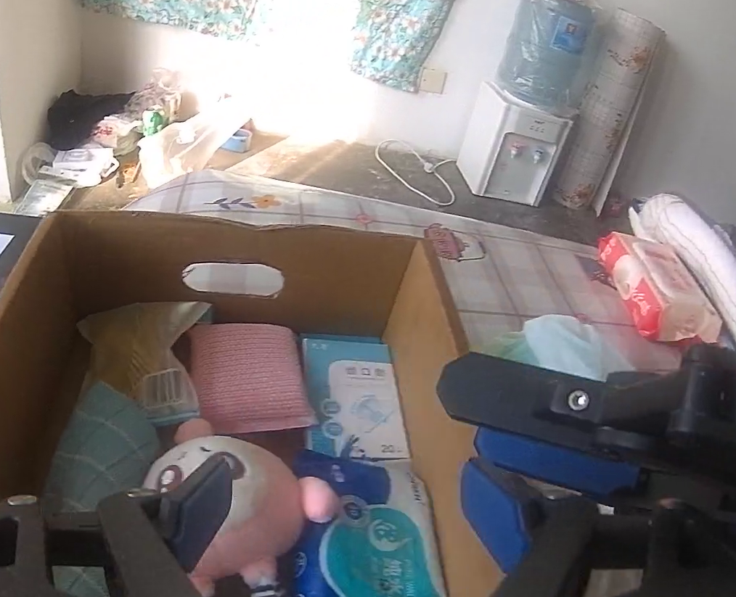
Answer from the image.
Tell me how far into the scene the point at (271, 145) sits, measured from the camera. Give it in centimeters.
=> about 180.4 centimeters
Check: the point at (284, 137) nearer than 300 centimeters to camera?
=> yes
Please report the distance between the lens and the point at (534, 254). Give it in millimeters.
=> about 669 millimeters
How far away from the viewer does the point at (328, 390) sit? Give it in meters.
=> about 0.394 meters
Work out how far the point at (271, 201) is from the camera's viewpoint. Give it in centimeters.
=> about 62.7 centimeters
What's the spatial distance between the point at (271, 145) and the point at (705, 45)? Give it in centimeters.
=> about 170.5 centimeters
